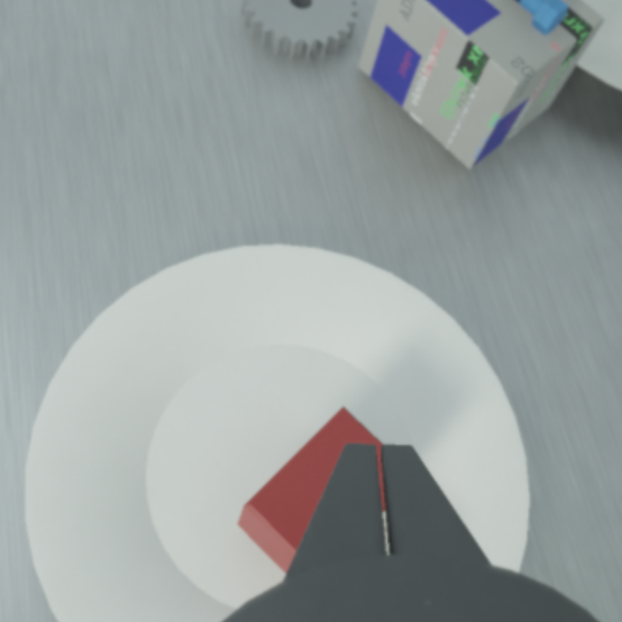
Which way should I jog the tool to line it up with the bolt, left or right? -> right
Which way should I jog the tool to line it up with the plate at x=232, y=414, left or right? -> left
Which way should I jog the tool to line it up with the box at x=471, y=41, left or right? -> right
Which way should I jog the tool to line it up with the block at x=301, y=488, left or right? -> left
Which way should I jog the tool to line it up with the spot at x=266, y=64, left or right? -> left
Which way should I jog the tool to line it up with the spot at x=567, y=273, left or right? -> right
